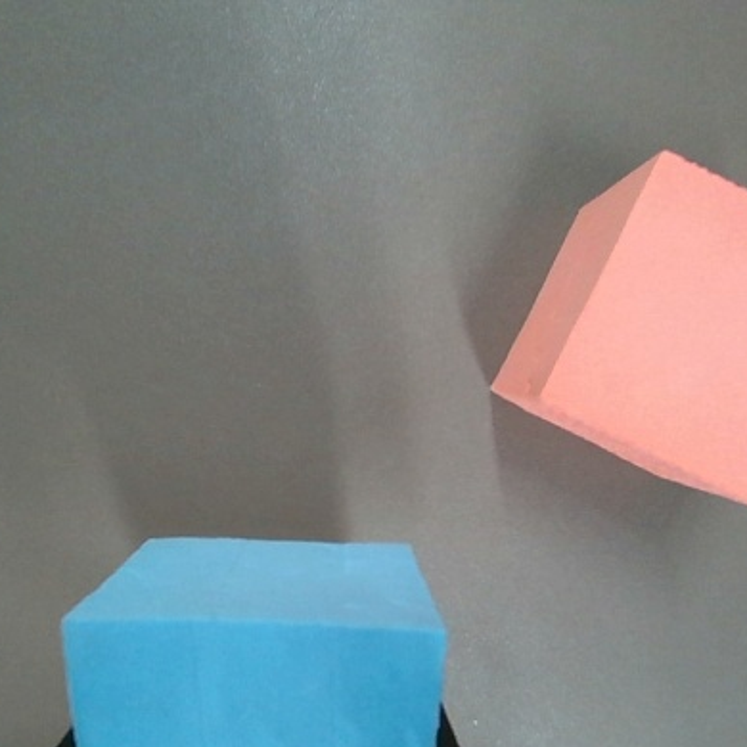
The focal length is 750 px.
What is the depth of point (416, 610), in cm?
12.5
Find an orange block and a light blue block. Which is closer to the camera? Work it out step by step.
Orange block: pixel (698, 320), depth ≈ 16.7 cm
Light blue block: pixel (255, 680), depth ≈ 11.6 cm
Depths: 11.6 < 16.7
Answer: light blue block
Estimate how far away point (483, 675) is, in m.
0.241
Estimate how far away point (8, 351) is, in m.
0.236
